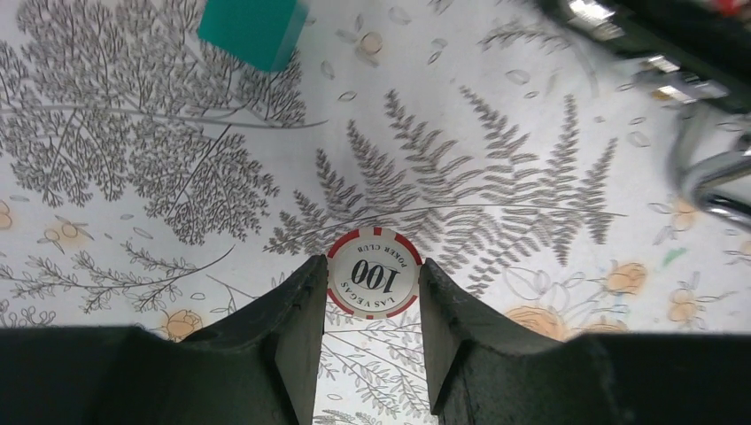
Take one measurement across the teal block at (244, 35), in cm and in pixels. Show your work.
Real span ≈ 3.3 cm
Opposite edges: (198, 35), (298, 35)
Span in the image = 298 - 198 = 100 px
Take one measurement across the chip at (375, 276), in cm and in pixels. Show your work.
Real span ≈ 3.7 cm
Opposite edges: (375, 227), (375, 319)
Span in the image = 319 - 227 = 92 px
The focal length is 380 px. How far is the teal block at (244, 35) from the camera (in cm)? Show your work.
Distance from the camera = focal length × real span / span in the image = 380 × 3.3 / 100 = 12.5 cm
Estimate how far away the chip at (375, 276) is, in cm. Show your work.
Distance from the camera = focal length × real span / span in the image = 380 × 3.7 / 92 = 15.3 cm
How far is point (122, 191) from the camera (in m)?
0.165
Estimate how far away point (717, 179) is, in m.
0.144
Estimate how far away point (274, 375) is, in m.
0.068
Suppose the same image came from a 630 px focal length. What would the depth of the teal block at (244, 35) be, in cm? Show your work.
Distance from the camera = focal length × real span / span in the image = 630 × 3.3 / 100 = 20.8 cm
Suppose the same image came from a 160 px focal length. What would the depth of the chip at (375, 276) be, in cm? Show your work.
Distance from the camera = focal length × real span / span in the image = 160 × 3.7 / 92 = 6.4 cm
